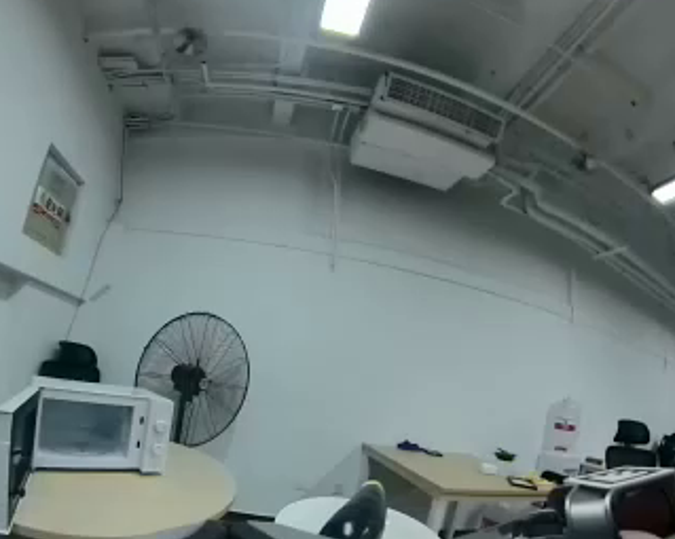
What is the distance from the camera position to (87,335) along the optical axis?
181.0 centimetres

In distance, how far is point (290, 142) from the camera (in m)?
2.831

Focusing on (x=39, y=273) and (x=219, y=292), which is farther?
(x=219, y=292)

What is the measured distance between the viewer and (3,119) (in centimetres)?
94.1

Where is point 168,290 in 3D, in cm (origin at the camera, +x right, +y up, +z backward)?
(-120.5, -10.5, -212.3)

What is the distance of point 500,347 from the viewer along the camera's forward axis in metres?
2.913

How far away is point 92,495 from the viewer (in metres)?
0.481

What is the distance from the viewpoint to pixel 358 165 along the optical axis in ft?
9.091

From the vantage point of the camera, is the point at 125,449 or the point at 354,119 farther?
the point at 354,119

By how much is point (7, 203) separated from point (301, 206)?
202.9 cm

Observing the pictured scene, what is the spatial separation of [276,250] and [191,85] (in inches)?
54.42

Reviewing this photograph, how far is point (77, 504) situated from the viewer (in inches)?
16.52

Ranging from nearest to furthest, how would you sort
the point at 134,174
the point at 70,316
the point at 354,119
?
the point at 70,316 → the point at 134,174 → the point at 354,119

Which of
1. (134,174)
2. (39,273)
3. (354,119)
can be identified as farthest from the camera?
(354,119)

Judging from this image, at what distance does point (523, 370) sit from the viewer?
2943 mm

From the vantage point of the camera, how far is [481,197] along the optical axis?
3.326 metres

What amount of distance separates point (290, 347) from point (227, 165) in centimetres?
156.5

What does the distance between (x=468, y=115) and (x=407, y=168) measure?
61.7 cm

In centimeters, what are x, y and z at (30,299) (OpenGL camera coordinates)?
(-169.6, -4.8, -128.8)

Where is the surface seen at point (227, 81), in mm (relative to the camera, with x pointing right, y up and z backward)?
(-671, 1371, -2168)

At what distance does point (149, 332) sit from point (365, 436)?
1814 mm

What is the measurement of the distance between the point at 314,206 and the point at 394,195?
74.0 centimetres

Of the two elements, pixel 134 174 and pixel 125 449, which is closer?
pixel 125 449
